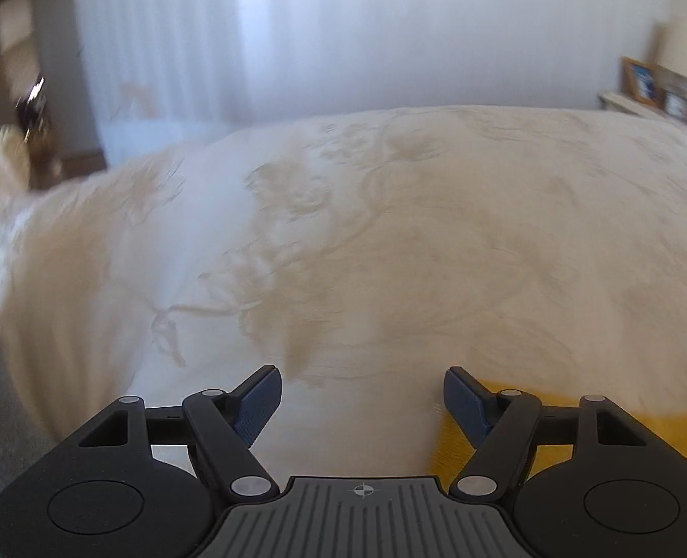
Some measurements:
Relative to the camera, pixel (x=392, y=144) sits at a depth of 30.9cm.
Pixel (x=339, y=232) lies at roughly 23.4cm from the camera.
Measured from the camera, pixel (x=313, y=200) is 25.3cm away.
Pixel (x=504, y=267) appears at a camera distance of 22.6cm.
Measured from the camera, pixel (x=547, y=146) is 33.7cm away.
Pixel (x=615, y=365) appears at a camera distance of 17.9cm.
